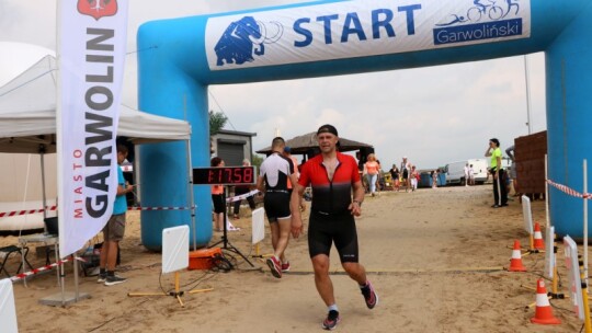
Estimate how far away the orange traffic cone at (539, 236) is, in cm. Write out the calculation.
Edges: (537, 222), (539, 250)
True size ≈ 40.1 cm
Size in the image = √((539 - 537)² + (250 - 222)²) = 28 px
Focal length ≈ 490 px
Distance = focal length · true size / size in the image = 490 · 40.1 / 28 = 701.8 cm
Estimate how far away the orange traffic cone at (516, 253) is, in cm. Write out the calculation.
Edges: (517, 239), (517, 271)
True size ≈ 39.2 cm
Size in the image = 271 - 239 = 32 px
Distance = focal length · true size / size in the image = 490 · 39.2 / 32 = 600.2 cm
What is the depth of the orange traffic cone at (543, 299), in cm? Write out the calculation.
Edges: (539, 278), (557, 324)
True size ≈ 41.4 cm
Size in the image = √((557 - 539)² + (324 - 278)²) = 49 px
Distance = focal length · true size / size in the image = 490 · 41.4 / 49 = 414.0 cm
